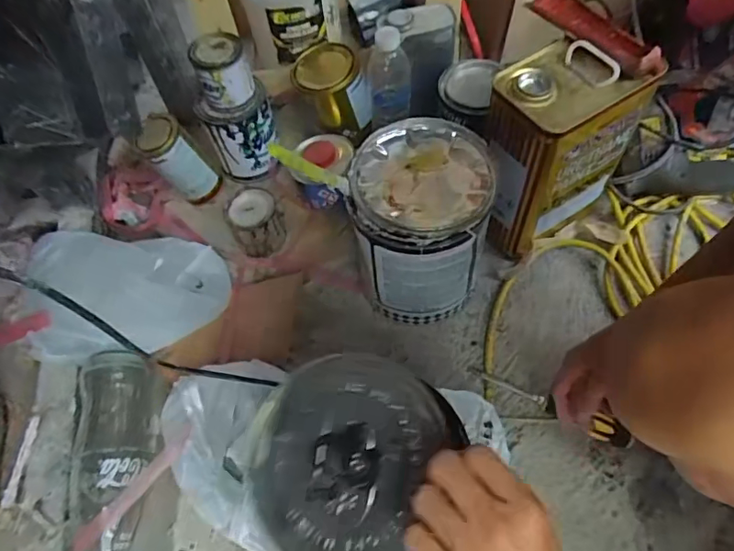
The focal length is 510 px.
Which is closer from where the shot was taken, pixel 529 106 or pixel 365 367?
pixel 365 367

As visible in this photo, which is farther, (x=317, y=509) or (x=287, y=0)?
(x=287, y=0)

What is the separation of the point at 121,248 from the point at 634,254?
676 millimetres

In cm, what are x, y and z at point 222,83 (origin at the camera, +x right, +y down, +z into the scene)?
(-19.2, -25.5, 68.2)

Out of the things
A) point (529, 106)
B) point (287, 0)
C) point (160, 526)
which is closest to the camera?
point (529, 106)

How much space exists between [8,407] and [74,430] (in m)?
0.145

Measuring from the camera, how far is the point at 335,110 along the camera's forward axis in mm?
757

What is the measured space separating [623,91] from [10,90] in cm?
61.6

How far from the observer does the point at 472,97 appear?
703mm

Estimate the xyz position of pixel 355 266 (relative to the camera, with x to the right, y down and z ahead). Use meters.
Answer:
(-0.017, -0.013, 0.749)

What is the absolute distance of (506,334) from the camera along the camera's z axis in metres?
0.670

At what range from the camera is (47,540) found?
21.55 inches

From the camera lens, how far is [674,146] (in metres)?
0.689

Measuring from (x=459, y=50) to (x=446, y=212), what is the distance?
441 mm

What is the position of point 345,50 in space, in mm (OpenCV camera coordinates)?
(-31, -326, 747)

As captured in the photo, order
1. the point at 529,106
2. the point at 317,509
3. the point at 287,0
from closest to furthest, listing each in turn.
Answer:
the point at 317,509 < the point at 529,106 < the point at 287,0

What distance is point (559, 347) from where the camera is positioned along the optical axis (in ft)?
2.195

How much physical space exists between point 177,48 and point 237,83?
0.183 meters

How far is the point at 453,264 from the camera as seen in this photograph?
21.74 inches

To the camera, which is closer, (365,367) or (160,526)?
(365,367)

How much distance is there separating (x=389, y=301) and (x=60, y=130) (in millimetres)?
406

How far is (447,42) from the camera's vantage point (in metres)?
0.719

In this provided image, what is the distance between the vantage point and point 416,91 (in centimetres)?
74.7
